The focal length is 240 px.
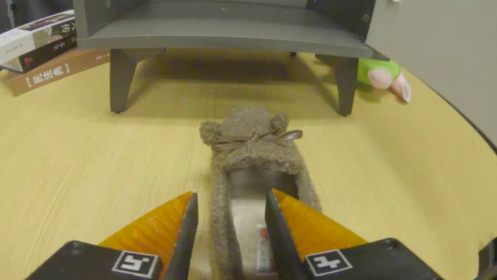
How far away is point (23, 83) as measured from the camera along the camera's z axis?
0.940ft

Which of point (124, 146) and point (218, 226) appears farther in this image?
point (124, 146)

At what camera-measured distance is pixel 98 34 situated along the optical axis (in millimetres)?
208

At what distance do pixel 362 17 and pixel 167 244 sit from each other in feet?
1.16

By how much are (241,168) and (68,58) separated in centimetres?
43.3

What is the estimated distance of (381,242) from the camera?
80mm

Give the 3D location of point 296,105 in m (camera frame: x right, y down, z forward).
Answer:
(0.076, -0.061, 0.365)

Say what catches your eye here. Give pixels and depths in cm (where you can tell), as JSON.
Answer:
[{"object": "green plush toy", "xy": [382, 74], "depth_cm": 35.3}, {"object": "wooden table", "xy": [42, 179], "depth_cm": 19.1}, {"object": "fuzzy brown shoe", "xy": [254, 179]}]

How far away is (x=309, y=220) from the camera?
11.9cm

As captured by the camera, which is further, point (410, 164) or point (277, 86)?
point (277, 86)

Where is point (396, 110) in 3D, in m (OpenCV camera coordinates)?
(0.285, -0.050, 0.387)

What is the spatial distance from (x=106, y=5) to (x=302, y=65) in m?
0.40

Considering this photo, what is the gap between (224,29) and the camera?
242 millimetres

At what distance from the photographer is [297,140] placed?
0.986ft

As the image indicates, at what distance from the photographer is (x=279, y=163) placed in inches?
7.06

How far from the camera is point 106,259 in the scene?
0.07m

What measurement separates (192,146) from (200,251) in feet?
0.47

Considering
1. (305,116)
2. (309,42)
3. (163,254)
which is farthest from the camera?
(305,116)
